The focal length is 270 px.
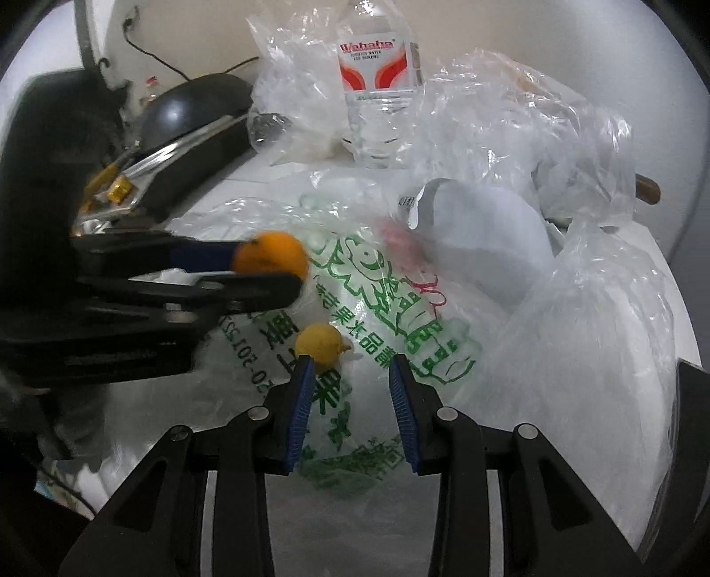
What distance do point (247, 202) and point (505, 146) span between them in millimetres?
166

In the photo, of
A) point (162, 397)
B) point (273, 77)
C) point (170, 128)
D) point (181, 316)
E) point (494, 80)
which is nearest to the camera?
point (181, 316)

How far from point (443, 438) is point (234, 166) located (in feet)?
1.609

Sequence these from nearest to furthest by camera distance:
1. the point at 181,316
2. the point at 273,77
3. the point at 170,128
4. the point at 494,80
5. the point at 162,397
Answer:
the point at 181,316, the point at 494,80, the point at 162,397, the point at 273,77, the point at 170,128

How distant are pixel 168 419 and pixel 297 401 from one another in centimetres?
11.7

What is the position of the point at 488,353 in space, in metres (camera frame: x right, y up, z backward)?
(0.072, -0.033, -0.128)

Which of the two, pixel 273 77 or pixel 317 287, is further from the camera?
pixel 273 77

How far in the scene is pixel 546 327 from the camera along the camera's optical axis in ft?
0.292

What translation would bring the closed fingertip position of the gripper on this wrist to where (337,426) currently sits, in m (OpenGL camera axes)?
(-0.008, -0.030, 0.007)

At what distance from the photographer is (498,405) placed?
107 mm

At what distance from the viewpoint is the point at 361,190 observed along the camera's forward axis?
142 mm

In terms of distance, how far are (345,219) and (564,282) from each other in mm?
117

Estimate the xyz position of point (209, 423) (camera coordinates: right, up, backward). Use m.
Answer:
(-0.082, -0.077, -0.129)

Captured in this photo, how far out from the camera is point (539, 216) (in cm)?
12.3

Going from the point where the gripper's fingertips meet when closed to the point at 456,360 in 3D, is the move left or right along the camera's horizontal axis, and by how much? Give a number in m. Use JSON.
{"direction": "right", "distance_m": 0.054}

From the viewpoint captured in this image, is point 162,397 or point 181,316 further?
point 162,397

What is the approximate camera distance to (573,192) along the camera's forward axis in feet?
0.325

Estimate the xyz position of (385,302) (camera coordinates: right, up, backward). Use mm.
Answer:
(20, -7, -154)

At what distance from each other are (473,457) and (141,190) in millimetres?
386

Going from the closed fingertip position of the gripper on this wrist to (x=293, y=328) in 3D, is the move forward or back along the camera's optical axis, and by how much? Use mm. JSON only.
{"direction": "forward", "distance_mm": 37}

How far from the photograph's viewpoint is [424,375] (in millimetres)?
132

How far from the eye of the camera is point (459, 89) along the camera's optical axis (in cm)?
11.5

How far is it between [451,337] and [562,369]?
0.065 m

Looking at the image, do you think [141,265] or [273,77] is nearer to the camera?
[141,265]

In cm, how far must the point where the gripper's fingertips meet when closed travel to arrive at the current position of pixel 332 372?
1.9

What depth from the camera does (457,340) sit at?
13.9cm

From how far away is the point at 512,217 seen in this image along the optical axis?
0.116m
